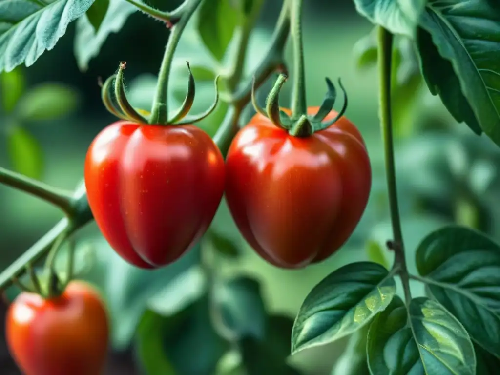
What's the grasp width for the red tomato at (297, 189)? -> ~0.065 m.
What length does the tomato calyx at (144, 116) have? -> ~0.049 m.
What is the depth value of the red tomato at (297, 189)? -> ~0.391 m.
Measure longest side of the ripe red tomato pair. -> ~0.120 m.
